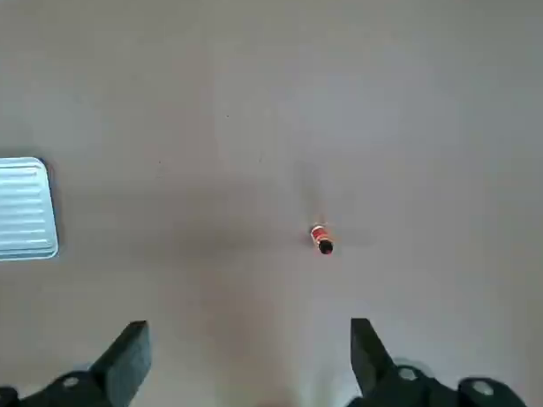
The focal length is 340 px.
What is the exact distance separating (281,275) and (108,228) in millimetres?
356

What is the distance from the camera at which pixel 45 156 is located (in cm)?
65.1

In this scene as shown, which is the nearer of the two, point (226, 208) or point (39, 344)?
point (226, 208)

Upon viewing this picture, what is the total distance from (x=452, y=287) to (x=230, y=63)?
0.62 metres

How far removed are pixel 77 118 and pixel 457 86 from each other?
710mm

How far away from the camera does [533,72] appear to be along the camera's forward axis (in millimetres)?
615

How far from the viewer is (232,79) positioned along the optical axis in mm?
625

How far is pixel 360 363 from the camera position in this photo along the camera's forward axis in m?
0.12

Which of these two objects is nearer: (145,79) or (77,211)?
(145,79)

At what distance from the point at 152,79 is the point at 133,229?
0.942 feet

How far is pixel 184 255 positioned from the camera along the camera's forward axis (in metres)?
0.68

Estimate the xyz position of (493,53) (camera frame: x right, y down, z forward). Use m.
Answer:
(0.402, -0.272, 0.611)

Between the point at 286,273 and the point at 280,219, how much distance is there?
0.365ft

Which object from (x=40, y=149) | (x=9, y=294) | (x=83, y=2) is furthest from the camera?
(x=9, y=294)

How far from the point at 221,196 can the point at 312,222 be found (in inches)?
7.22

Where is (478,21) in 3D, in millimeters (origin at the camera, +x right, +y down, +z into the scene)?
(370, -325, 602)

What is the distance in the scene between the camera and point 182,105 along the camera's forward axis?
0.63 meters

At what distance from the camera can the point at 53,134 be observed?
64.4 centimetres

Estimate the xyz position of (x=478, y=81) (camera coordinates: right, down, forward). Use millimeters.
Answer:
(379, -224, 619)

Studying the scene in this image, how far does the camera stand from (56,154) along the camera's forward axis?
65.0 cm

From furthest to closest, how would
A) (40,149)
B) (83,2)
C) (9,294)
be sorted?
(9,294) > (40,149) > (83,2)

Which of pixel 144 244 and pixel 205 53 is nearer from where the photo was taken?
pixel 205 53

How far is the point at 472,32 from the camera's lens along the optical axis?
1.985 ft
